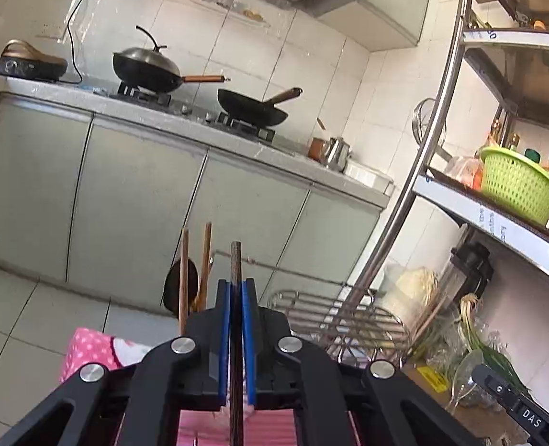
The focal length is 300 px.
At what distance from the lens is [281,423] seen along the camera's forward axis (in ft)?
1.07

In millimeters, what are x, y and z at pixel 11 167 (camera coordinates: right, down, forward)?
(-882, -186, 689)

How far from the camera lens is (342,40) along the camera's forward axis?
141.9 centimetres

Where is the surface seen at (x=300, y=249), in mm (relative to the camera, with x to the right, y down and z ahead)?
(106, 105, 1172)

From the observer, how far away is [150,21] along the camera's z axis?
1.09 metres

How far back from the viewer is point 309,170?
1.04 metres

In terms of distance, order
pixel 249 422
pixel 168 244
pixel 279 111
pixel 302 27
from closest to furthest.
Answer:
pixel 249 422 → pixel 168 244 → pixel 279 111 → pixel 302 27

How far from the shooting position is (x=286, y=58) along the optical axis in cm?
137.7

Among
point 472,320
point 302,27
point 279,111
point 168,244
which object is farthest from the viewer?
point 302,27

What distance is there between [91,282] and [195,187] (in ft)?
1.82

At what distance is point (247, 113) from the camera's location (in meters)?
1.11

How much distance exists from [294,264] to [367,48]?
130.8cm

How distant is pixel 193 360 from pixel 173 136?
2.908 ft

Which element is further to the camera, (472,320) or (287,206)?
(287,206)

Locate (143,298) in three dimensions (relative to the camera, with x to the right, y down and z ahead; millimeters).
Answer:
(-509, 304, 1059)

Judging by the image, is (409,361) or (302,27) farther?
(302,27)

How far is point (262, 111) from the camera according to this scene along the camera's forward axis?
1.08 m

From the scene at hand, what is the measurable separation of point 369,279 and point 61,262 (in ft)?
3.42

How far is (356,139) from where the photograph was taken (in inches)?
59.52

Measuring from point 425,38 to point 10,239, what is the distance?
201.7 cm

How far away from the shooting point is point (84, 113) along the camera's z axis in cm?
72.5

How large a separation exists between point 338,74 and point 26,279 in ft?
6.08

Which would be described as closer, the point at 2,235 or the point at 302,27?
the point at 2,235
